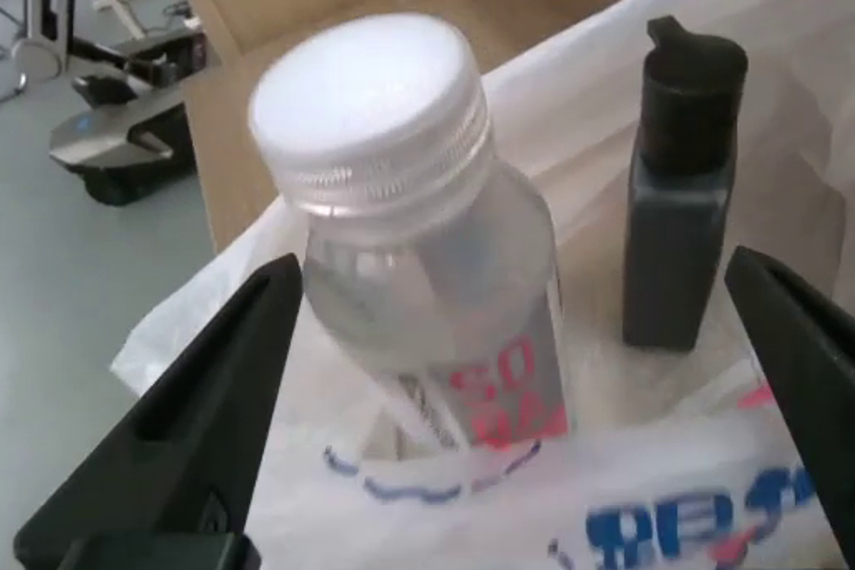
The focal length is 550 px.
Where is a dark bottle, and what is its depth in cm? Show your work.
Position in the image: (681, 183)
Edge pixels: (630, 179), (731, 191)
Size in pixels = sqrt((731 - 630)^2 + (191 - 179)^2) = 102 px
Actual size ≈ 3.4 cm
Depth = focal length * actual size / size in pixels = 550 * 3.4 / 102 = 18.3 cm
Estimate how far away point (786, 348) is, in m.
0.100
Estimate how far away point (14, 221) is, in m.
1.642
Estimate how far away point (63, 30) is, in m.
1.348
